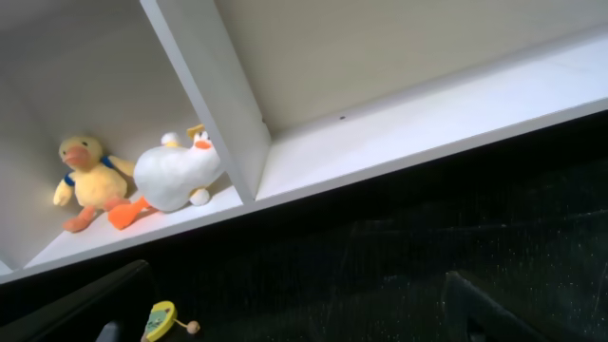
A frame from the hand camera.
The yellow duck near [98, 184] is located forty-three centimetres from the end effector's fingertips.
